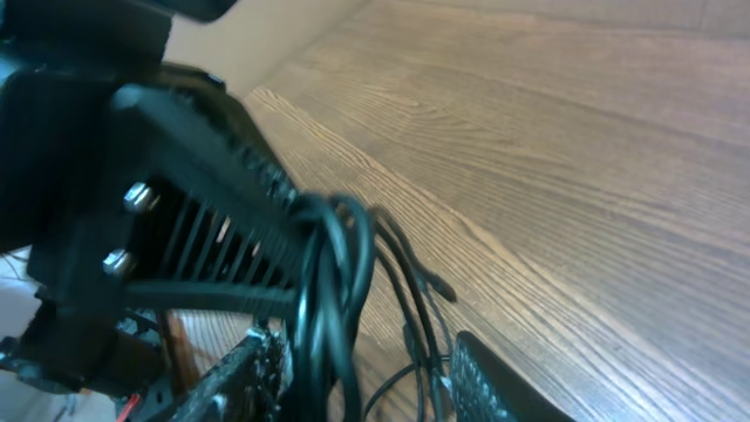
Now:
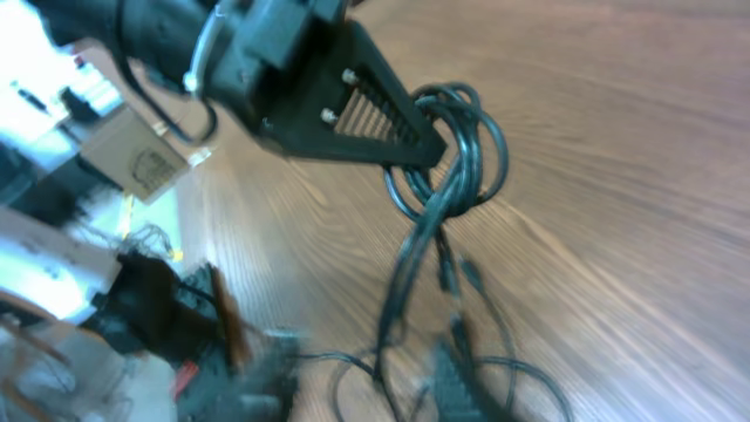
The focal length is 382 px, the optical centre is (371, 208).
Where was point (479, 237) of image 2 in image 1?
[424, 241]
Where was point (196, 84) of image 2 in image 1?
moved
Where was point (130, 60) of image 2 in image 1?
moved
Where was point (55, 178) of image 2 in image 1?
out of view
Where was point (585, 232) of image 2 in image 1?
[519, 230]
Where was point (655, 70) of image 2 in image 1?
[574, 76]
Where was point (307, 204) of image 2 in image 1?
hidden
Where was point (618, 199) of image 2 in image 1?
[547, 197]
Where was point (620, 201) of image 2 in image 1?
[549, 198]
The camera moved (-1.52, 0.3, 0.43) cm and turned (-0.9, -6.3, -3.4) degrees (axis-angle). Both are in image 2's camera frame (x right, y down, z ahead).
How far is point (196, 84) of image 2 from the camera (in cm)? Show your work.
In image 1: it moved, so can't triangulate
Estimated depth ≈ 15.1 cm
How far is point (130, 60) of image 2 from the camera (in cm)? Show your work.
In image 1: it moved, so can't triangulate
Estimated depth ≈ 17.4 cm
